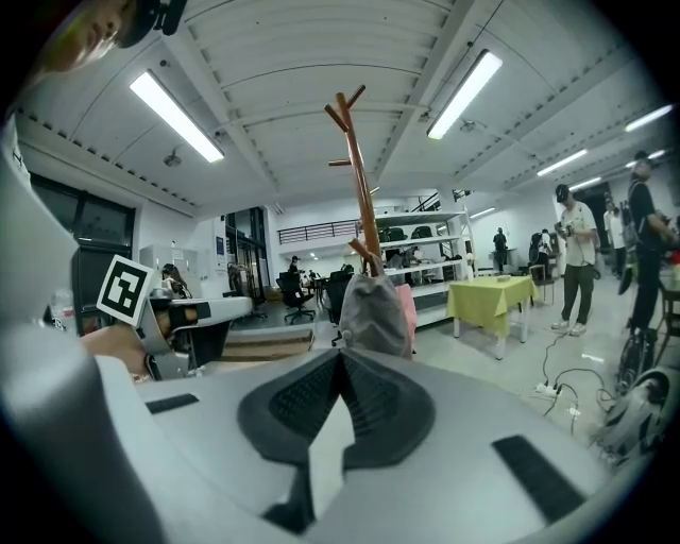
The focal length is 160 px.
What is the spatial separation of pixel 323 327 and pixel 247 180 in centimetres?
273.0

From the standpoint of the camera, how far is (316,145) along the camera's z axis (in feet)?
5.90

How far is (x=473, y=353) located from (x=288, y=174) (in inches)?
138.56

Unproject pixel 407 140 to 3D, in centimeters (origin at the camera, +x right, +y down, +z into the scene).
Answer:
(93.1, -183.7, 182.3)

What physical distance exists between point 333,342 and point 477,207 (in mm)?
5384

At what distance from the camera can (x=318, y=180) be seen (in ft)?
8.59

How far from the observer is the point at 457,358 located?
1.37 meters

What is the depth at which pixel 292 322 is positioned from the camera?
2749 mm

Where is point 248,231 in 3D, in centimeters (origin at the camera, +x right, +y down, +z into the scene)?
(-328.2, -136.9, 508.8)

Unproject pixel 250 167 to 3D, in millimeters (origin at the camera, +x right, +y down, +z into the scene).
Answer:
(-1333, -1498, 1920)

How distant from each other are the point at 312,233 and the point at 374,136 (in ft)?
13.43

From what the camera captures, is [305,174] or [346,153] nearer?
[346,153]

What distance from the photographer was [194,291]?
2.03m

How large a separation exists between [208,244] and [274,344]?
2.65 metres

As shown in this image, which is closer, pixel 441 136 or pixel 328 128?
pixel 441 136

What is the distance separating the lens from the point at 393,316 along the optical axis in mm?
279

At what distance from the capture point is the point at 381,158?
221.5 cm

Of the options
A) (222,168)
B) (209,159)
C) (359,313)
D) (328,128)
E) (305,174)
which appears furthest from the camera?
(305,174)

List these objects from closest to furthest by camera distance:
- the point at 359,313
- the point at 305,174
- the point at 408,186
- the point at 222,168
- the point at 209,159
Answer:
the point at 359,313, the point at 209,159, the point at 222,168, the point at 305,174, the point at 408,186

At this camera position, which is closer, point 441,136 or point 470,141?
point 441,136

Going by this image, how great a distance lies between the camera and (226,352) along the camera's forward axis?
199.3 cm

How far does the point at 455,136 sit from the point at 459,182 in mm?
1282

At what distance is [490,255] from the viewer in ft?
13.00
